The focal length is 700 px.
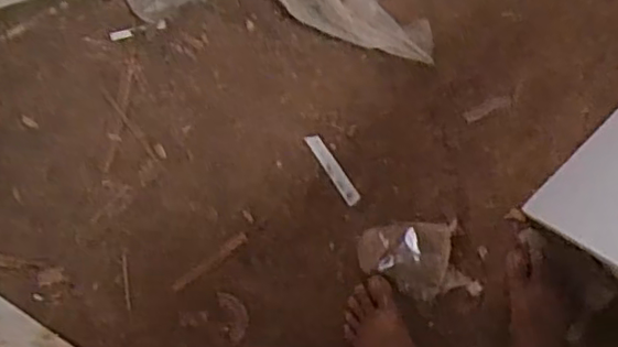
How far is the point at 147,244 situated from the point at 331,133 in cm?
35.8

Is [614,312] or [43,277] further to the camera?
[43,277]

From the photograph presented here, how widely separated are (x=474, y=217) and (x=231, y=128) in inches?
16.36

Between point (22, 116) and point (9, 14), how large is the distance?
16.6 cm

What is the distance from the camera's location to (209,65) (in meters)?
1.15

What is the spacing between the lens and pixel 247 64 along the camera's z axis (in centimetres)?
113.6

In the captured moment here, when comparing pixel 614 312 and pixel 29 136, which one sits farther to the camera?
pixel 29 136

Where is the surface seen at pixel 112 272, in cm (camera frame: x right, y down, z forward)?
(-32.7, 16.5, 117.9)

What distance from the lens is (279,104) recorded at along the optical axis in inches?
44.38

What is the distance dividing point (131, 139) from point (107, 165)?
62mm

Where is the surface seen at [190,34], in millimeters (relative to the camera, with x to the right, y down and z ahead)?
(-194, -226, 1144)

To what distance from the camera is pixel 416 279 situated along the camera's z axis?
108.7 cm

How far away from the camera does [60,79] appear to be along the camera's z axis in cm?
117.5

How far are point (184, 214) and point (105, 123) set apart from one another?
200 mm

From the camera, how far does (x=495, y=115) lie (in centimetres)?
108.6

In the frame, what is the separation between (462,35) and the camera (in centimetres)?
109.5

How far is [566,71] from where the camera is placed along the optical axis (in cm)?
108.6

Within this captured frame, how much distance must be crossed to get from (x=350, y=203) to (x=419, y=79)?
22.2 centimetres

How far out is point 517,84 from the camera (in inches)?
42.96

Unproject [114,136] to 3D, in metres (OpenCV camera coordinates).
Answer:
(-0.321, -0.062, 1.164)
